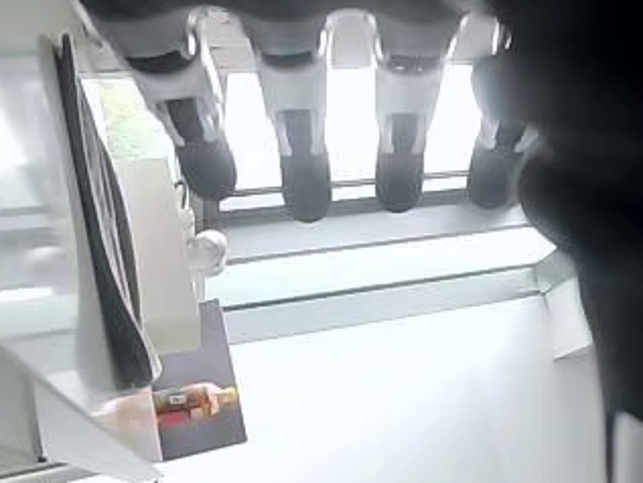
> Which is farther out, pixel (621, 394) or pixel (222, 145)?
Pixel (222, 145)
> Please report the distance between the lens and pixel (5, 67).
Around 27.6 cm
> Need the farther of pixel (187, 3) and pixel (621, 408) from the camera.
Pixel (187, 3)
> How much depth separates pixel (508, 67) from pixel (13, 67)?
Around 22.9 cm
